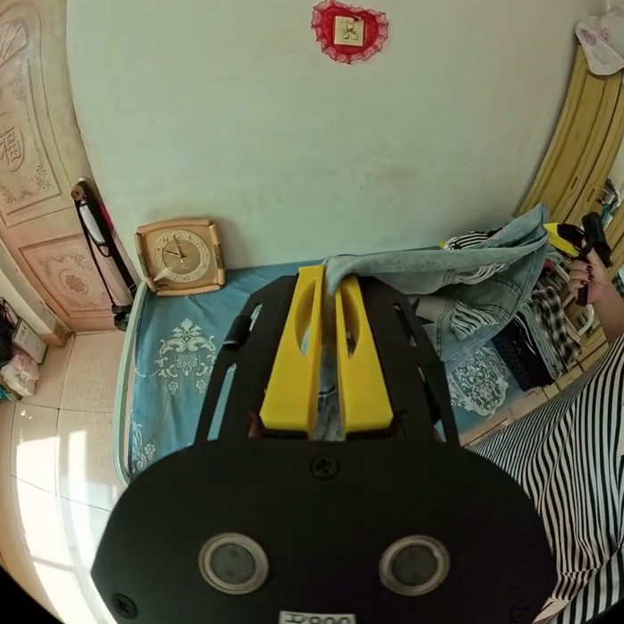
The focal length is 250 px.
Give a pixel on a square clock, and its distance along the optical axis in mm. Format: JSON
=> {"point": [178, 256], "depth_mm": 1210}
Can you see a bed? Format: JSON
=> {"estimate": true}
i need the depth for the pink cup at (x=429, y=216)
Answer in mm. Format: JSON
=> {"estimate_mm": null}
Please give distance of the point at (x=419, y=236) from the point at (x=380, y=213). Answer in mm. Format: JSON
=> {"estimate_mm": 402}
